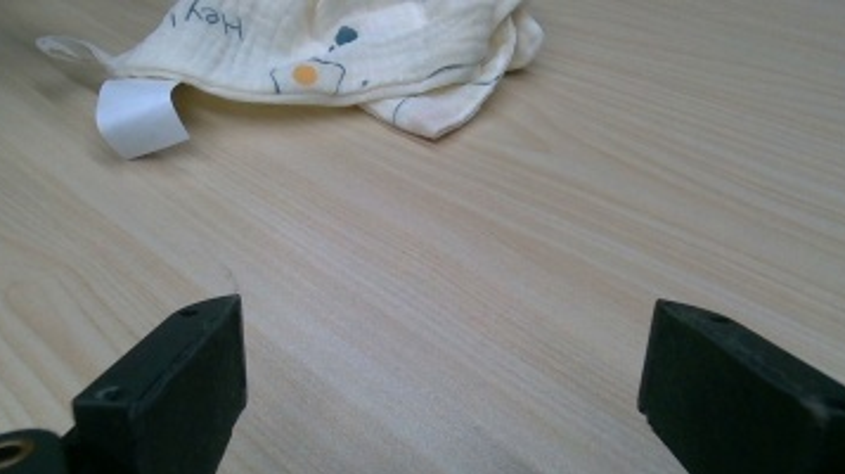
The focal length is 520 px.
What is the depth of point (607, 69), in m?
0.249
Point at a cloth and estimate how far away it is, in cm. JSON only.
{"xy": [365, 48], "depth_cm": 21.7}
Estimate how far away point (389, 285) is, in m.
0.158
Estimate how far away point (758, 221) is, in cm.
18.1
